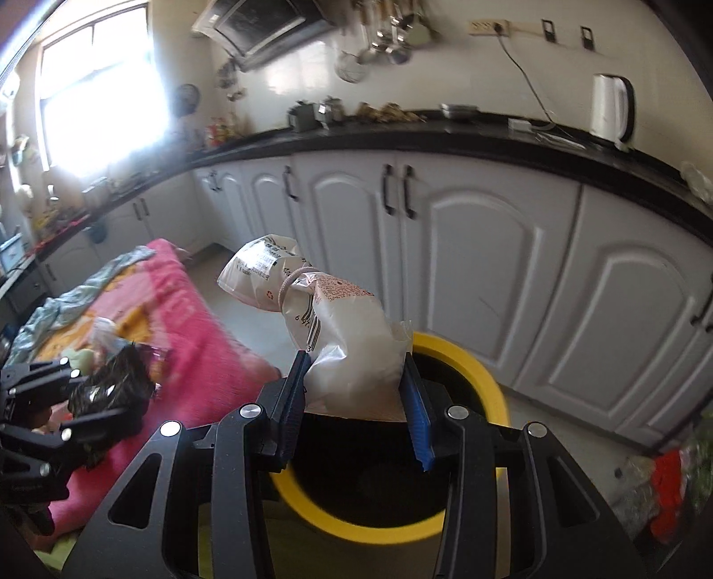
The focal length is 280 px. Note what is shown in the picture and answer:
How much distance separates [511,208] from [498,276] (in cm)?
16.1

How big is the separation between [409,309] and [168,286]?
2.113 ft

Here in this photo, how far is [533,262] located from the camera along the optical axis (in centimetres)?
46.2

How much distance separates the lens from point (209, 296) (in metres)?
1.461

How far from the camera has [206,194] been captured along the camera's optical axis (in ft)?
4.864

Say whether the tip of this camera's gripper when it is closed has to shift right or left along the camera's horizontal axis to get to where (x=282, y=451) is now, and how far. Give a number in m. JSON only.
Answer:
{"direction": "left", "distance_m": 0.022}

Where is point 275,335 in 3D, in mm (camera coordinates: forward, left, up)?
(1155, 345, -185)

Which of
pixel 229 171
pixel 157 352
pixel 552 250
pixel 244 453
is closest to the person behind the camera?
pixel 244 453

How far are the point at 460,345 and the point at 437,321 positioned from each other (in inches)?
3.85

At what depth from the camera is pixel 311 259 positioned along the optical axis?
1.039 metres

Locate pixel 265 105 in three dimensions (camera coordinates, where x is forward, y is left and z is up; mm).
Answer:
(1484, 606, 1287)

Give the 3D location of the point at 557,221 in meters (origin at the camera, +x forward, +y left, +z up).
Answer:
(0.384, -0.368, 0.129)

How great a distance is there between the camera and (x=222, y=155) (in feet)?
3.463

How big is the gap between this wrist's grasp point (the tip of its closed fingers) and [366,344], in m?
0.030

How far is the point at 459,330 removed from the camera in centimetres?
70.9

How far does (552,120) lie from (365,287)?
896 millimetres

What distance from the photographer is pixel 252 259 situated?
0.166 meters

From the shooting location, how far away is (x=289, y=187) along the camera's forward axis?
0.868 meters

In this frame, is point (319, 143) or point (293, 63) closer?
point (319, 143)

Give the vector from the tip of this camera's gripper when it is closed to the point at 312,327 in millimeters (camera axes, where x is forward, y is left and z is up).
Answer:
(0, 21, 20)

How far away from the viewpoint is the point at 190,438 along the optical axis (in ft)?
0.211

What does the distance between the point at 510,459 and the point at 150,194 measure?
2003mm

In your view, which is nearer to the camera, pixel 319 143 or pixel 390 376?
pixel 390 376

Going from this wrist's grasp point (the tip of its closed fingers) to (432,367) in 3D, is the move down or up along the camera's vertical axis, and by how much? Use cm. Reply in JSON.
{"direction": "down", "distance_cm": 6.5}

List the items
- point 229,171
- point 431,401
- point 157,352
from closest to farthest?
point 431,401, point 157,352, point 229,171

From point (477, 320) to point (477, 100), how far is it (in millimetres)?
797

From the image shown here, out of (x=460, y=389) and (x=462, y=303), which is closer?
(x=460, y=389)
